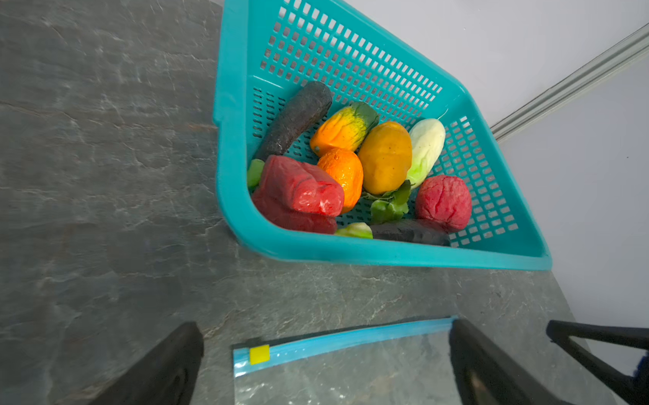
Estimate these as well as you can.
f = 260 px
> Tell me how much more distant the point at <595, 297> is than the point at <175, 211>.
Approx. 338 mm
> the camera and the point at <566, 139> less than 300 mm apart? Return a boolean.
False
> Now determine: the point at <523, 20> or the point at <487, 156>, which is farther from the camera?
The point at <523, 20>
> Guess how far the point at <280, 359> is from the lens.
Approx. 195 mm
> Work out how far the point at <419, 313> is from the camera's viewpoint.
Approx. 293 mm
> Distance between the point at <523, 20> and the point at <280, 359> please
Approx. 621 mm
